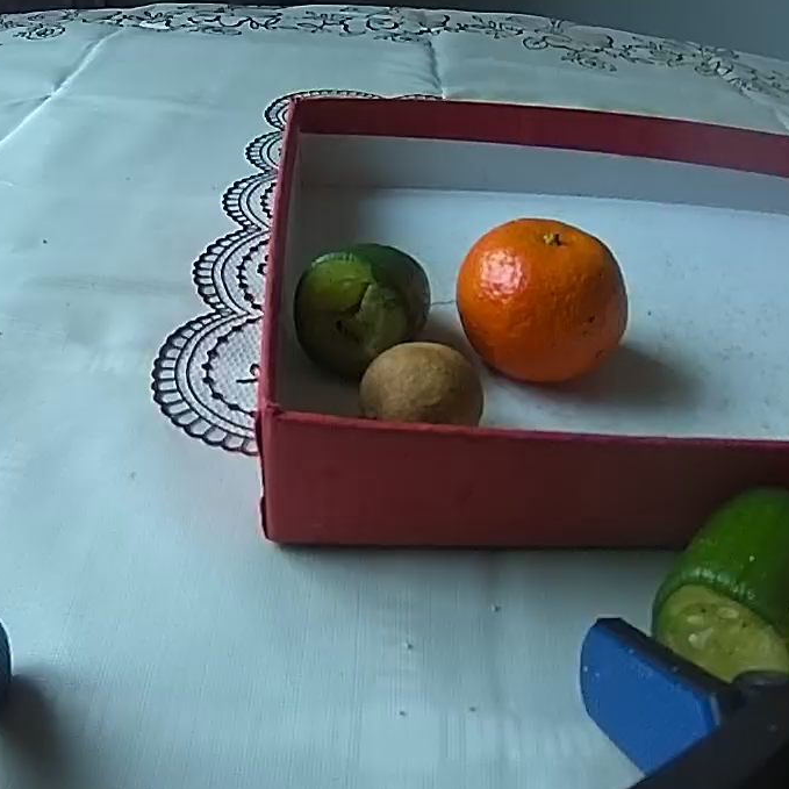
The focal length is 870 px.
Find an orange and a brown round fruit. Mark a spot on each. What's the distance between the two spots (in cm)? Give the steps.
Orange: pixel (543, 306), depth ≈ 19.8 cm
Brown round fruit: pixel (414, 385), depth ≈ 18.0 cm
Gap across the image ≈ 3.9 cm
Depth gap = 19.8 - 18.0 = 1.8 cm
Straight-line distance = sqrt(gap across the image^2 + depth gap^2) = sqrt(3.9^2 + 1.8^2) = 4.3 cm
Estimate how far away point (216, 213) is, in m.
0.30
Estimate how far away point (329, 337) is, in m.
0.21
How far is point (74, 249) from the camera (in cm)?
27.4
